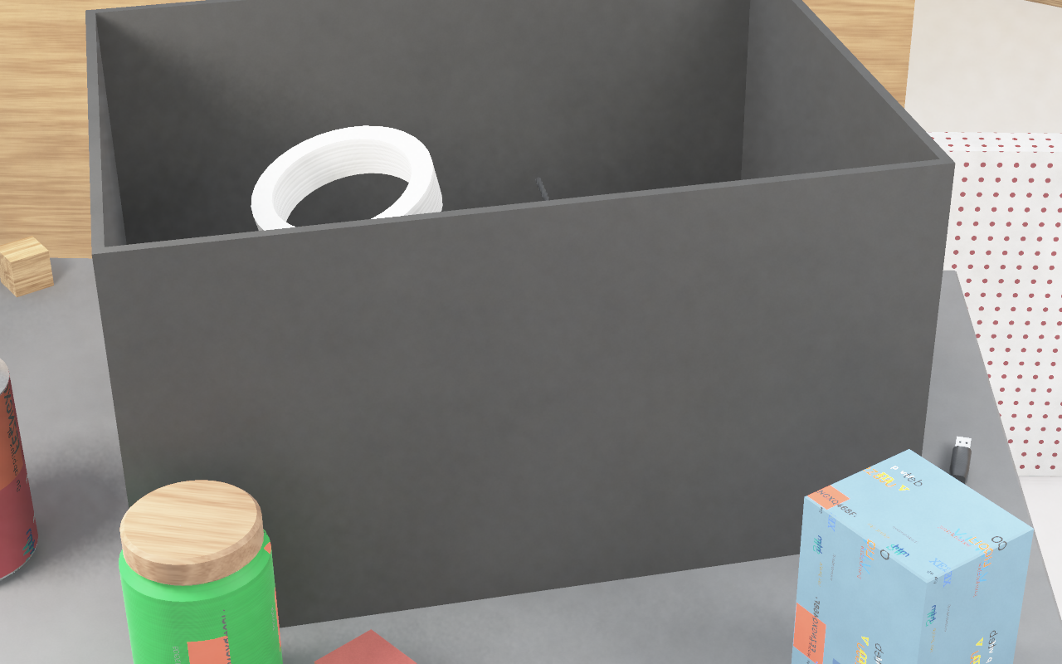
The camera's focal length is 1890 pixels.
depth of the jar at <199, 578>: 82 centimetres
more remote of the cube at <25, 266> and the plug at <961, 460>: the cube
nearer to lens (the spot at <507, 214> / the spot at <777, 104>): the spot at <507, 214>
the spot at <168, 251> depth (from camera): 83 centimetres
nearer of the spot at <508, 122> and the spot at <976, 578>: the spot at <976, 578>
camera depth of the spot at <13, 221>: 166 centimetres
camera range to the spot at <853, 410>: 95 centimetres
